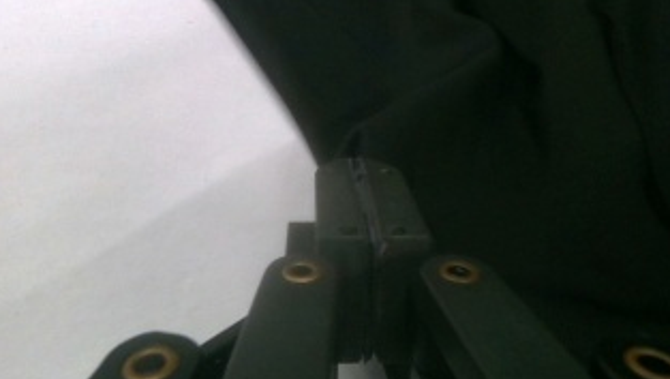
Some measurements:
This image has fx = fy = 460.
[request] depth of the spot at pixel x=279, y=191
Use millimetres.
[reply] 135
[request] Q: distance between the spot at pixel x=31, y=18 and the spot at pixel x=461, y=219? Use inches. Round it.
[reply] 6
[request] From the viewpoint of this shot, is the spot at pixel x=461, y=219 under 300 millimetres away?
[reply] Yes
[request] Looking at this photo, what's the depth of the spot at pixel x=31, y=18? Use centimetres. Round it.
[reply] 14
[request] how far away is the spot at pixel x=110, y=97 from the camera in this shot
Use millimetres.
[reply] 135
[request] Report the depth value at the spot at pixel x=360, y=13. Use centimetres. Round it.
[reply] 18
